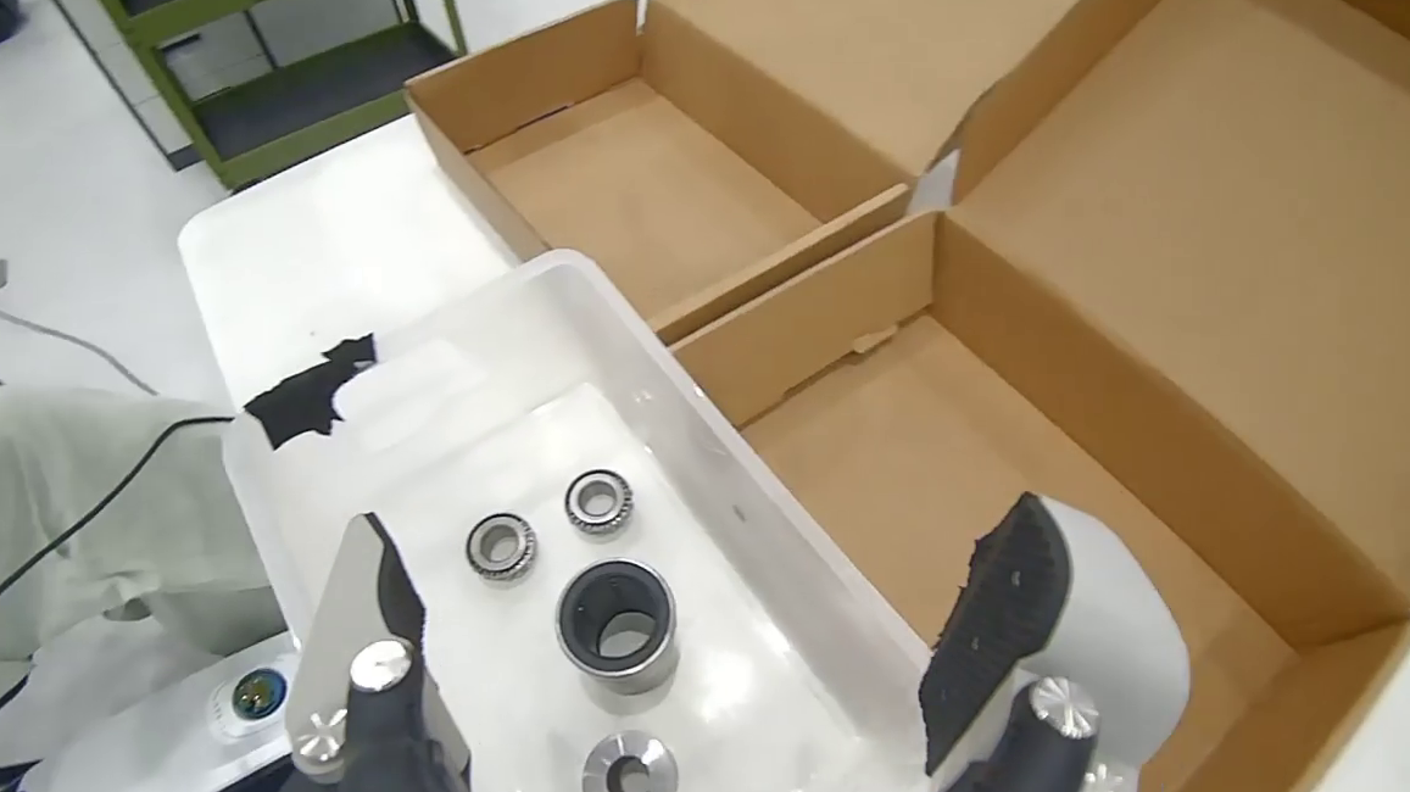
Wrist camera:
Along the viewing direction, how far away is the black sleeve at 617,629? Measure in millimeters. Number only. 298
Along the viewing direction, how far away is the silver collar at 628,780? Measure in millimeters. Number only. 243
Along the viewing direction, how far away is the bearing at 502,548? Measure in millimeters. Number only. 329
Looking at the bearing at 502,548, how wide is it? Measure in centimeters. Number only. 3.8
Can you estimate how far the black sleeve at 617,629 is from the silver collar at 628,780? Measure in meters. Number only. 0.076
